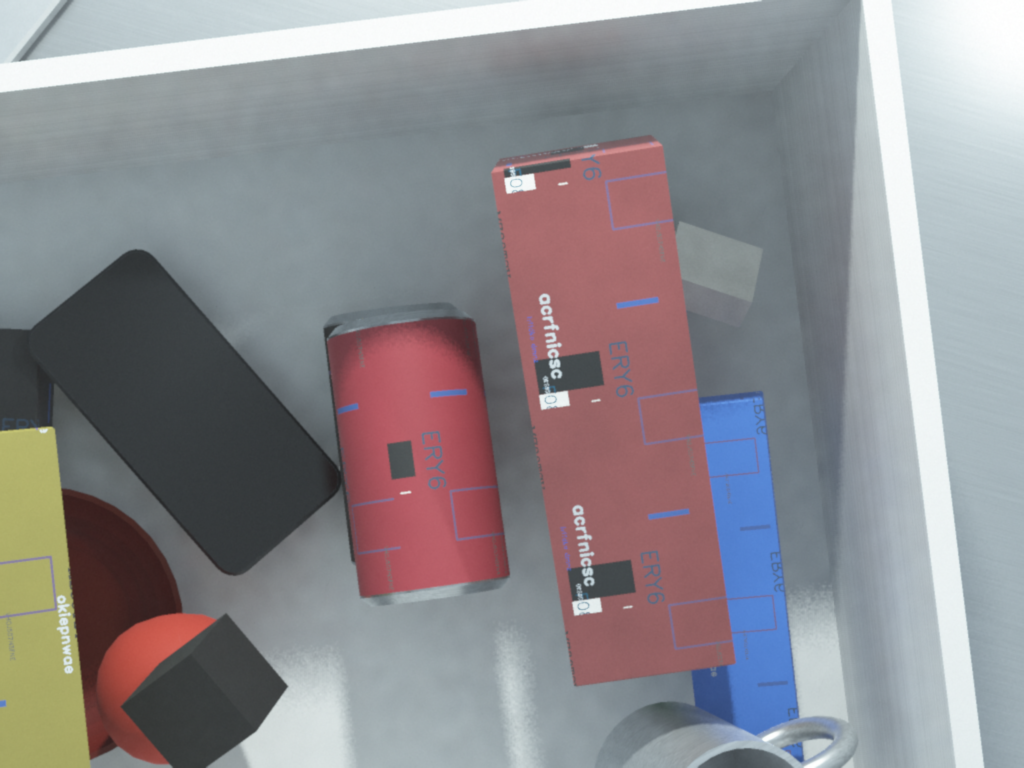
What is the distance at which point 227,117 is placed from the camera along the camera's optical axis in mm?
738

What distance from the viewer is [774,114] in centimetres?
84.6

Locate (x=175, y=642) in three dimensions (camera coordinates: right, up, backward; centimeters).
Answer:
(-15.1, -11.6, -75.7)

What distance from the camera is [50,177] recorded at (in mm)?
845

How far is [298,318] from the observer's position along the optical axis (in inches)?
33.29

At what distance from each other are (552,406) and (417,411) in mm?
71

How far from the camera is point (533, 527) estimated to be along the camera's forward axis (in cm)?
84.5

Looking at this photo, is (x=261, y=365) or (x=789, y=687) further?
(x=261, y=365)

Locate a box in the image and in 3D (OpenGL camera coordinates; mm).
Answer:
(614, 408), at (40, -10, -667)

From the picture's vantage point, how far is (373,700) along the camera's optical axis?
0.845 meters

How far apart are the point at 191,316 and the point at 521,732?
0.863 feet

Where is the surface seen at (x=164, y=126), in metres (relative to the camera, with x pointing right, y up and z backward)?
(-0.152, 0.113, -0.741)

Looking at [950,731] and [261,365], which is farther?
[261,365]

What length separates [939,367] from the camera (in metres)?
0.849

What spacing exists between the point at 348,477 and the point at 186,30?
0.266 m

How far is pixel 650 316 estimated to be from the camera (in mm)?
659

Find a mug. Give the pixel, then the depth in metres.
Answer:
(709, 736), 0.682 metres

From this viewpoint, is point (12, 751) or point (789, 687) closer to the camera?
point (12, 751)

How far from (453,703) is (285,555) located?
112 mm
